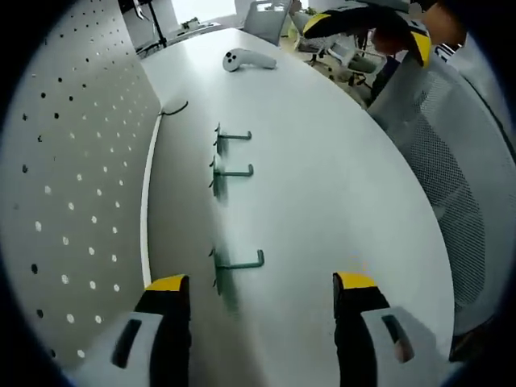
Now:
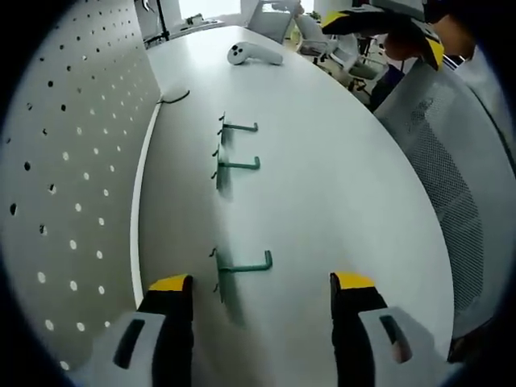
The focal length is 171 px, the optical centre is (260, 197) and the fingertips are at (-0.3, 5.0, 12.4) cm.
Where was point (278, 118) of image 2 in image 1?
[271, 124]
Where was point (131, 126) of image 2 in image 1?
[134, 142]
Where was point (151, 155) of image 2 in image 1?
[156, 165]
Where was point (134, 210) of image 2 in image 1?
[142, 215]
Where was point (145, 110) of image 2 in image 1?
[147, 125]
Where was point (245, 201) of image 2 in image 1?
[240, 206]
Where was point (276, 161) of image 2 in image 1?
[271, 165]
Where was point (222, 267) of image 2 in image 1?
[219, 265]
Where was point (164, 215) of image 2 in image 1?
[169, 220]
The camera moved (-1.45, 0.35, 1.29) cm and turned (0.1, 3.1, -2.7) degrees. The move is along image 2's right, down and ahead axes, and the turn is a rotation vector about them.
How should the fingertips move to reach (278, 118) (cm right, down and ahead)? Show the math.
Match in image 1: (271, 124)
Lens distortion: small
With the camera's turn undone = (271, 124) rotated by (-0.1, -3.1, 2.7) degrees = (265, 125)
Shift in x = 265 − 278 = -13 px
Pixels from centre = 265 − 260 = 5 px
Depth = (focal length × move right − pixels from centre × move ahead) ÷ shift = (171 × (-1.45) − 5 × 1.29) ÷ (-13) = (-247.95 − 6.45) ÷ (-13) = -254.4 ÷ (-13) = 19.6 cm
Right of the camera ≈ 2.2 cm
Down from the camera ≈ -9.9 cm
From the fingertips = (right, down, depth) − fingertips = (2.2, -9.9, 19.6) − (-0.3, 5.0, 12.4) = (2.5, -14.9, 7.2) cm
Between the fingers? no
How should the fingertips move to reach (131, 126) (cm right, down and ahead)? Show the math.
Match in image 1: (134, 142)
Lens distortion: too large to triangulate
Depth by eye ≈ 14.4 cm
Right of the camera ≈ -15.1 cm
Down from the camera ≈ -8.2 cm
From the fingertips = (right, down, depth) − fingertips = (-15.1, -8.2, 14.4) − (-0.3, 5.0, 12.4) = (-14.8, -13.2, 2.0) cm
Between the fingers? no
